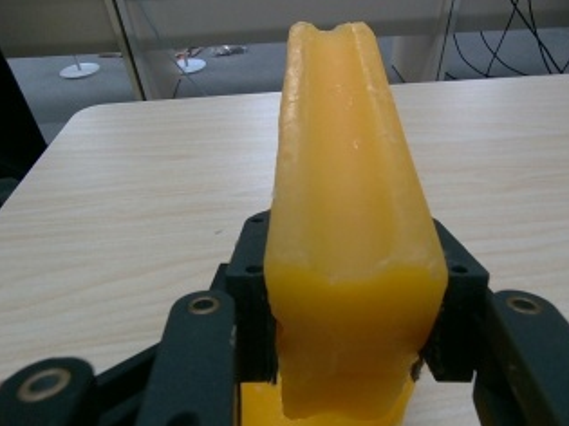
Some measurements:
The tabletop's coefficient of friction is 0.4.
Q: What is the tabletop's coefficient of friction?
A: The tabletop's coefficient of friction is 0.4.
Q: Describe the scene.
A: A black gripper holds a long, yellow-orange, waxy-looking piece with a groove along its top, above a light wood-grain table. Behind the table are pale panels, a grey floor, round white bases and some dark cables.
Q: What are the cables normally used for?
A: Cables are normally used to carry power or data between devices.
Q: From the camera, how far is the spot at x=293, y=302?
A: It's roughly 6.8 centimeters from the lens.
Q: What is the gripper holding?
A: A long, yellow-orange grooved block.
